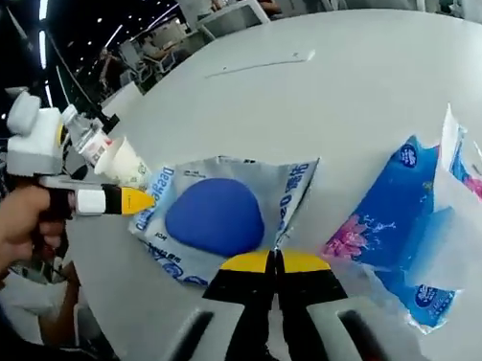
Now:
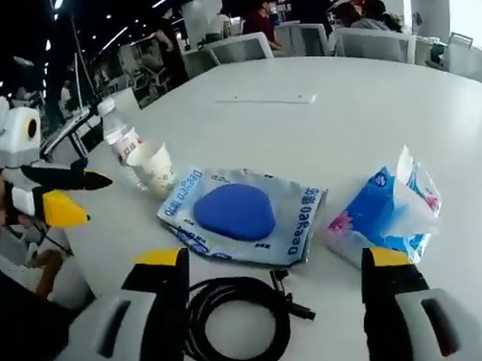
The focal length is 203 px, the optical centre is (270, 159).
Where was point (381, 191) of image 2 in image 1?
[411, 177]
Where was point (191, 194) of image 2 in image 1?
[163, 199]
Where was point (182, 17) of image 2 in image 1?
[177, 3]
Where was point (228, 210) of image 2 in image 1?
[200, 214]
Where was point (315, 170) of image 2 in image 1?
[316, 146]
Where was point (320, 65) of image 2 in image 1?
[319, 21]
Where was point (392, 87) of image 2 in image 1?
[405, 34]
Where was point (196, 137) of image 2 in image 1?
[181, 121]
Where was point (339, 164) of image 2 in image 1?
[349, 133]
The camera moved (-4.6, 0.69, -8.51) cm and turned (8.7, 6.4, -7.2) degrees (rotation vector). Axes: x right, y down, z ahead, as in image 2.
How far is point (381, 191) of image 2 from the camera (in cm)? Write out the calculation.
Match in image 1: (411, 177)
Lens distortion: too large to triangulate
Estimated depth ≈ 21.9 cm
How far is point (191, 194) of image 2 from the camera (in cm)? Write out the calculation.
Match in image 1: (163, 199)
Lens distortion: too large to triangulate
Estimated depth ≈ 29.6 cm
